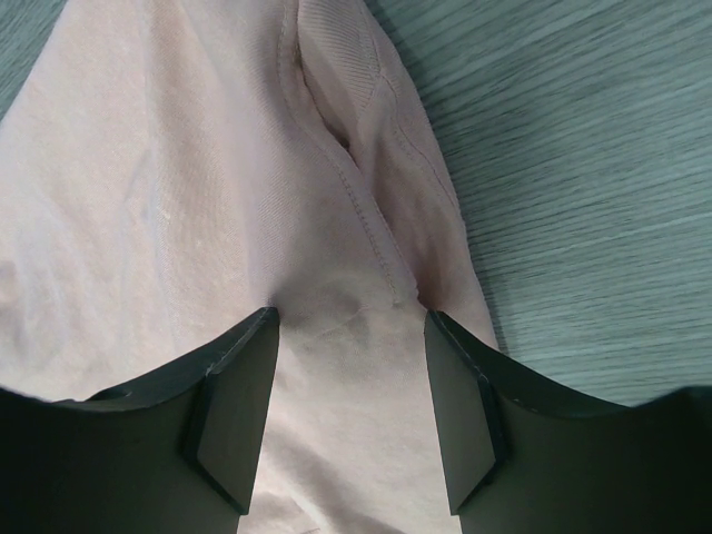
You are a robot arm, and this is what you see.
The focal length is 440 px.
### how far is it the point at (516,413) to the point at (412,263)
A. 8.4 centimeters B. 15.3 centimeters
A. 8.4 centimeters

### Estimate the camera's range to the point at (441,434).
A. 12.6 centimeters B. 29.6 centimeters C. 19.3 centimeters
A. 12.6 centimeters

### Who is nearer to the camera, the point at (412,263) or the point at (374,70)?
A. the point at (374,70) B. the point at (412,263)
A. the point at (374,70)

### Can you tell how far the point at (414,386) is from the camera?
A. 16.9 centimeters B. 34.3 centimeters C. 24.1 centimeters
A. 16.9 centimeters

### How far into the scene is the point at (516,413), counting from the camera?
A. 10.4 centimeters B. 6.7 centimeters
B. 6.7 centimeters

### Checking: how far is the point at (372,167) from my camera right now?
A. 46.9 centimeters B. 31.0 centimeters C. 20.4 centimeters D. 13.5 centimeters
D. 13.5 centimeters

### How far apart are the point at (372,167) and the point at (441,434) in real space, point to point?
A. 5.4 centimeters B. 8.2 centimeters C. 3.5 centimeters
B. 8.2 centimeters

